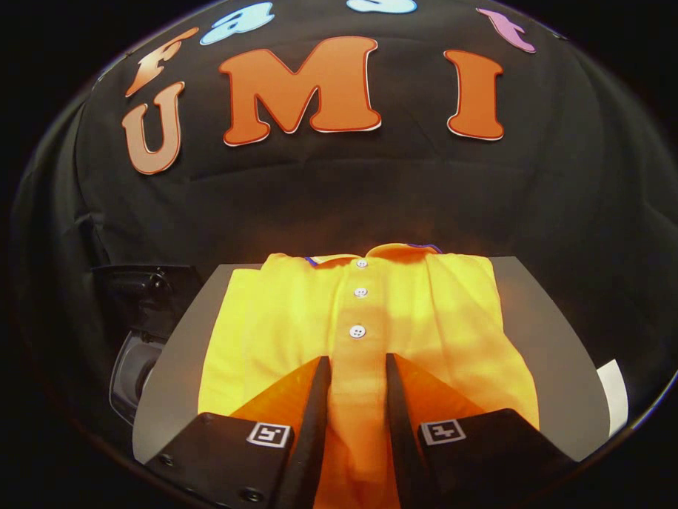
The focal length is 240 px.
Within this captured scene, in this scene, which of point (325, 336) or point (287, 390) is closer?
point (287, 390)

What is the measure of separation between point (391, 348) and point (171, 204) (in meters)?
0.80

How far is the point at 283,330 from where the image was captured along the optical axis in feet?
0.61

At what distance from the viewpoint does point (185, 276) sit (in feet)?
1.20

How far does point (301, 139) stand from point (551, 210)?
2.632 feet

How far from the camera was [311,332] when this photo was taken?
0.18 meters

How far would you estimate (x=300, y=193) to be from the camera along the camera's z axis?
601mm

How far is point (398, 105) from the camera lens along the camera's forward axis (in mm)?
460

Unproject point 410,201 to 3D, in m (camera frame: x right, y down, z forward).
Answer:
(0.184, -0.162, 0.602)

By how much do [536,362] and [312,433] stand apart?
19.2 cm

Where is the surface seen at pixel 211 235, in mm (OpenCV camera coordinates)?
(-405, -72, 692)

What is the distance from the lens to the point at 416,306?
19.8cm

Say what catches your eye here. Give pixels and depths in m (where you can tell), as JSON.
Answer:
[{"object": "dark washing machine", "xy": [137, 325]}, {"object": "grey table", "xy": [544, 333], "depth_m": 0.154}]

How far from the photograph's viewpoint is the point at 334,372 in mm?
131

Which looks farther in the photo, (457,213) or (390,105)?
(457,213)

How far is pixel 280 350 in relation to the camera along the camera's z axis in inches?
6.57

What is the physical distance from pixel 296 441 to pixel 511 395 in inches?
5.19

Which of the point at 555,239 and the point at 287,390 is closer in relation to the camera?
the point at 287,390
